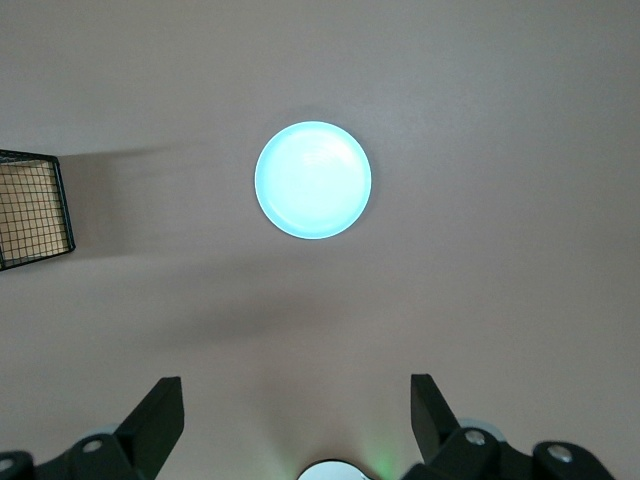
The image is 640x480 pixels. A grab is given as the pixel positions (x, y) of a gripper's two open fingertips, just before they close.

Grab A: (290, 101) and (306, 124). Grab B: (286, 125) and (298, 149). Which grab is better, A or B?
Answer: B

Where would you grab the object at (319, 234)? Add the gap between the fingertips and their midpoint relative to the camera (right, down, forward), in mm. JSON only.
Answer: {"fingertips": [[294, 119], [303, 151]], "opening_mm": 52, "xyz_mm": [-37, -167, 610]}

